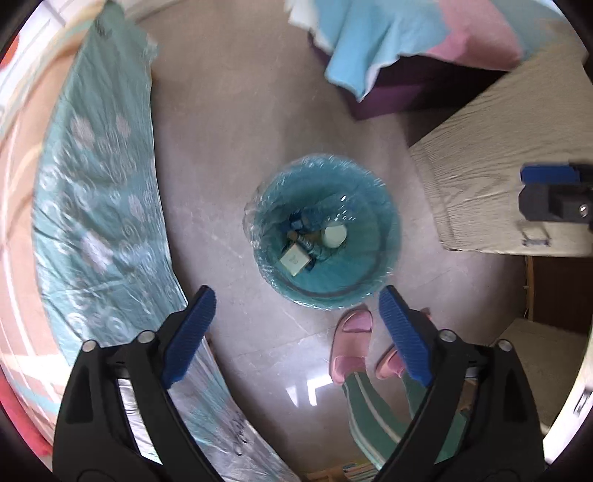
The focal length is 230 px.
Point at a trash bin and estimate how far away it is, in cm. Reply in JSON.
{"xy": [374, 237], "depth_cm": 42.3}
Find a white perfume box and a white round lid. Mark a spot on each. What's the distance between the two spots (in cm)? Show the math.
White perfume box: at (294, 258), depth ≈ 45.7 cm
White round lid: at (334, 235), depth ≈ 53.7 cm
Offset across the image ≈ 10.4 cm
Depth offset = 53.7 − 45.7 = 8.0 cm
Straight-line distance = √(offset across the image² + depth offset²) = √(10.4² + 8.0²) = 13.1 cm
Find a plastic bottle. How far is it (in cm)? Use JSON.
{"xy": [313, 247], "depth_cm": 55.0}
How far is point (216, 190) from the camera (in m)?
0.61
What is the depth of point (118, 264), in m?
0.29
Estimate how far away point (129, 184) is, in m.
0.37
